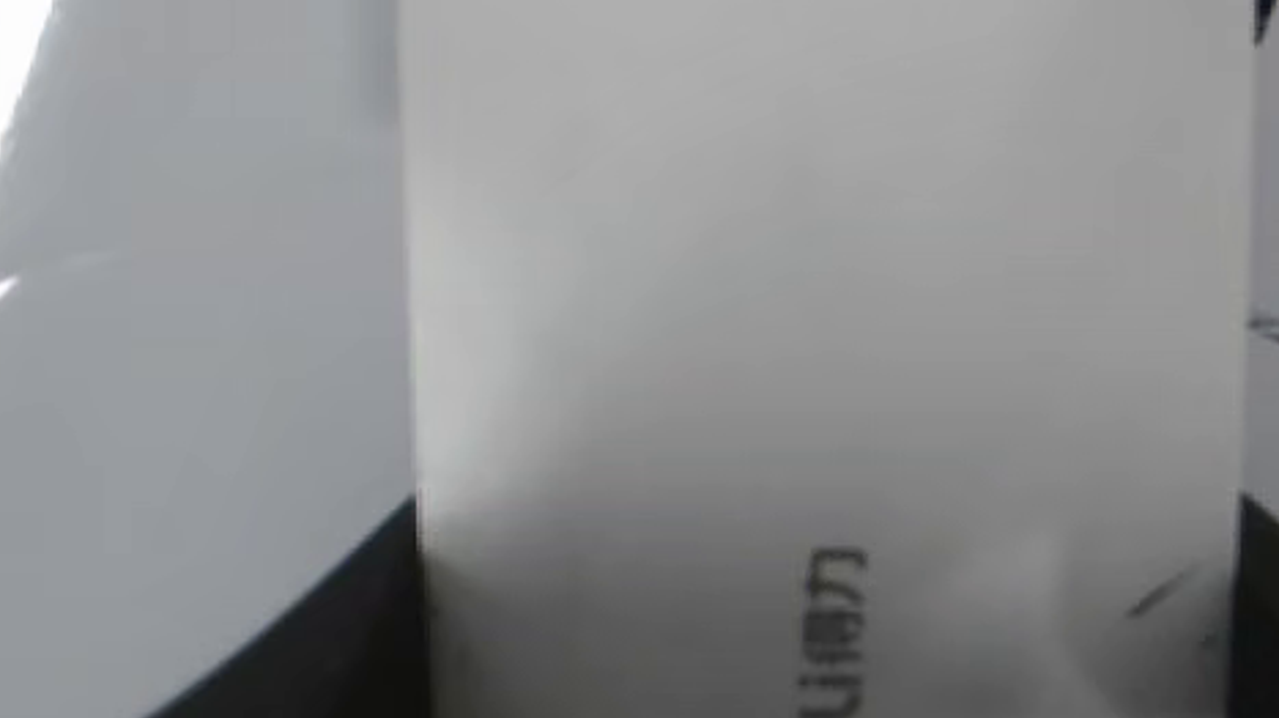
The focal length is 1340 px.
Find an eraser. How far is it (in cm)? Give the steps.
Position in the image: (831, 168)
Edge pixels: (412, 383), (1244, 383)
Apparent span = 1244 - 412 = 832 px
Physical span ≈ 6.1 cm
Depth = focal length * physical span / apparent span = 1340 * 6.1 / 832 = 9.8 cm
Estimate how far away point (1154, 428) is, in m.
0.10
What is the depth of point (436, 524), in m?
0.10
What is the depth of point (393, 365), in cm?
13.1
